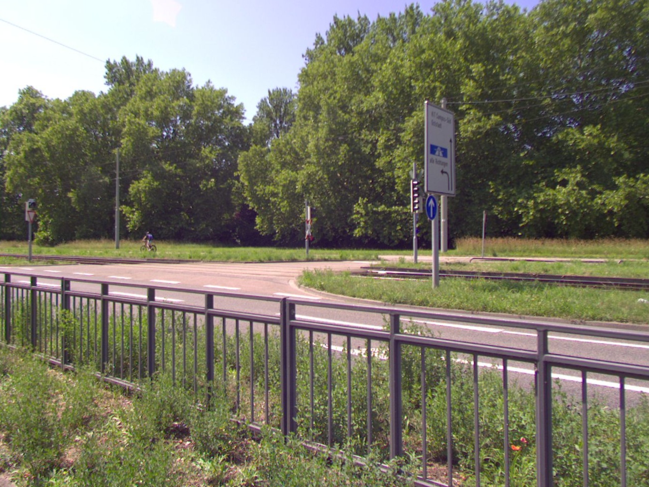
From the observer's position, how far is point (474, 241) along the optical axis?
34.5 metres

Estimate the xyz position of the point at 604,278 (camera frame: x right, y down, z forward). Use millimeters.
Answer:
(9117, 1081, 17640)

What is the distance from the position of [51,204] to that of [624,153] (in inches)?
2441

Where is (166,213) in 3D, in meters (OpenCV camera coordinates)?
(-20.47, -3.75, 62.98)

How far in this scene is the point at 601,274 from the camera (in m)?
18.1

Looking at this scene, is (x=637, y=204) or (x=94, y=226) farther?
(x=94, y=226)

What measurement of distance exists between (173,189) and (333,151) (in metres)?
24.0

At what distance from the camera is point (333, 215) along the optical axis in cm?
4636

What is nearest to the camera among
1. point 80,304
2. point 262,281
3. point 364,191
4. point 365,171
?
point 80,304

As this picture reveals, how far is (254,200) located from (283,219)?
18.9 feet

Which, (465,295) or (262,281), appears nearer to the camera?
(465,295)

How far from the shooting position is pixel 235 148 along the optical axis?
69104 millimetres

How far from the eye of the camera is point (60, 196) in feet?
204

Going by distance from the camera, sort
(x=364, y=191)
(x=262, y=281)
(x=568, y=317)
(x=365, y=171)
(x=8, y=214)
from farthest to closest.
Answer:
(x=8, y=214), (x=365, y=171), (x=364, y=191), (x=262, y=281), (x=568, y=317)

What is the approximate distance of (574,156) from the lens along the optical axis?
1585 inches

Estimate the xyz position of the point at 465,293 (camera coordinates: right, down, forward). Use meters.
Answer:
(3.06, 1.06, 11.50)

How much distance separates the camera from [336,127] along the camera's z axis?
153ft

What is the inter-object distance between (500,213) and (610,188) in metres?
7.82

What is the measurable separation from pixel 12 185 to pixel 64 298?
204 feet

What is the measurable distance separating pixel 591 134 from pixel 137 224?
1855 inches

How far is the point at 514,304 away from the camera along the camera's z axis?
34.9ft

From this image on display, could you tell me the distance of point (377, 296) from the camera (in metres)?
12.4
